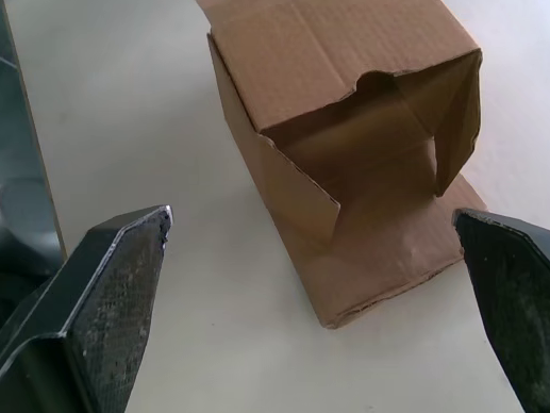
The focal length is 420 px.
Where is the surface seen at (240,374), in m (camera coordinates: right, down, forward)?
(-0.013, 0.067, 0.168)

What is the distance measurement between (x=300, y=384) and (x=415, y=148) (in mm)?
120

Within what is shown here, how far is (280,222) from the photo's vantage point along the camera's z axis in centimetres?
19.7

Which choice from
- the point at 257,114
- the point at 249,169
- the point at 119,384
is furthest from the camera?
the point at 249,169

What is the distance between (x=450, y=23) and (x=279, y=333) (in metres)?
0.14

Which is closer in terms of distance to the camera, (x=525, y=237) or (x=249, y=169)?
(x=525, y=237)

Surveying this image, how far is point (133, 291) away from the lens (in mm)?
79

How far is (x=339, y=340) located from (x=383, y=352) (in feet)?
0.06

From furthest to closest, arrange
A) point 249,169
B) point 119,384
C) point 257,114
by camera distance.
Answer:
point 249,169, point 257,114, point 119,384

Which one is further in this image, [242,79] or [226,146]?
[226,146]

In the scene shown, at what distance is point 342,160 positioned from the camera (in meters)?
0.19

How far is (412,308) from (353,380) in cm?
3.6

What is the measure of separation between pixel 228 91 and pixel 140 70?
10.0 cm

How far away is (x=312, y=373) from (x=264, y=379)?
1.9 cm

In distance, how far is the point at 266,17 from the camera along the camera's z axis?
0.17m

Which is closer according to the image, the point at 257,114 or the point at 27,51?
the point at 257,114

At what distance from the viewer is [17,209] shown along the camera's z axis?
1.187 ft

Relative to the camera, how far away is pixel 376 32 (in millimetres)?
157

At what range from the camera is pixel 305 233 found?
0.621ft

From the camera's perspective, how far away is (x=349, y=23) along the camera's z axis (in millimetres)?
161

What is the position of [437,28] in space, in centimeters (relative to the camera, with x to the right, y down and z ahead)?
(6.2, -6.8, 15.4)

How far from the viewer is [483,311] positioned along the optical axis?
9.1 centimetres

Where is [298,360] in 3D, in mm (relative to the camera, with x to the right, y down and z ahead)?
(9, 61, 167)
